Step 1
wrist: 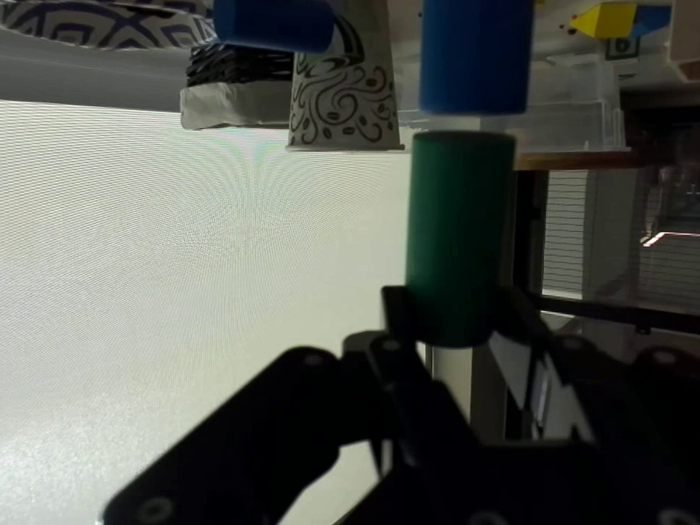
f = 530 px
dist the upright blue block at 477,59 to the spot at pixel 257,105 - 0.343 metres
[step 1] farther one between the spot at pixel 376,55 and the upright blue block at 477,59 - The spot at pixel 376,55
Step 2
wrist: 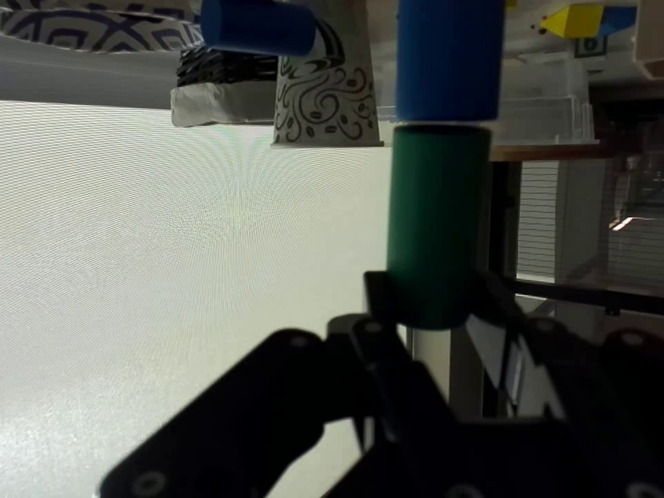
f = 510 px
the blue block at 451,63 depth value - 0.133 metres
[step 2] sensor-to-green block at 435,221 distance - 0.143 metres
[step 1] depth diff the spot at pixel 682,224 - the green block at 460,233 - 1.135 metres
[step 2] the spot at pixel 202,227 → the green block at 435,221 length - 0.673 metres
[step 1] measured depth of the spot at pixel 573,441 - 0.096 metres
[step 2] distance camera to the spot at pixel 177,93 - 0.517 metres
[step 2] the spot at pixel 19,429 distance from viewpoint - 0.620 metres
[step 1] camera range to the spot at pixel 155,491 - 0.083 metres
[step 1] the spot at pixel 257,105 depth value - 0.448 metres
